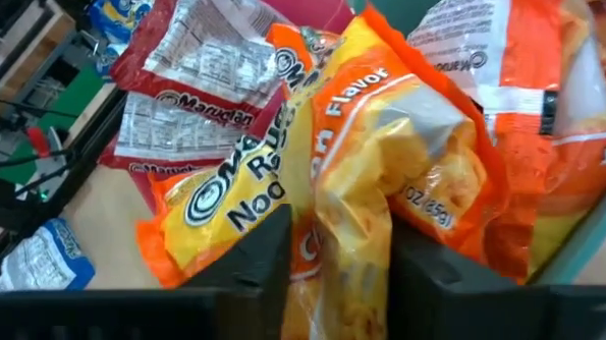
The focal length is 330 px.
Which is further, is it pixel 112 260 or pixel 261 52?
pixel 112 260

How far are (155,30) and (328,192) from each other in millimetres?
161

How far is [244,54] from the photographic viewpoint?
0.713 feet

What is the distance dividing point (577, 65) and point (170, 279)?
16.4cm

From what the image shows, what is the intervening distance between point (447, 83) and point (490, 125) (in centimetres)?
2.3

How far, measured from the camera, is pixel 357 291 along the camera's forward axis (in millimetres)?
79

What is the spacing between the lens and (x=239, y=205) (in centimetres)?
12.8

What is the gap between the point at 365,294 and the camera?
3.11 inches

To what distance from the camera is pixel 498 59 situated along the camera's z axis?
0.332 feet

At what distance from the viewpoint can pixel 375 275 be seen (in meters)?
0.08

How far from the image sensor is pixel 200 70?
0.643 ft

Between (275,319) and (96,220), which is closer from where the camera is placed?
(275,319)

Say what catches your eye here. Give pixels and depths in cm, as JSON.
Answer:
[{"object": "orange Maruchan packet", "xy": [388, 177], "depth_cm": 8.1}]

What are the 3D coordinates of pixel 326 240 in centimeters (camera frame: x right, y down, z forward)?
(0.6, 1.8, 8.4)

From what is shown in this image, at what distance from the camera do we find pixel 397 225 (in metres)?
0.09

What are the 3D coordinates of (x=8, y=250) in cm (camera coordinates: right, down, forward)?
(-38.0, 10.5, 43.0)

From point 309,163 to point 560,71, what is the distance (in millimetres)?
81

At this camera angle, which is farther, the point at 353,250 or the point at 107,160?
the point at 107,160
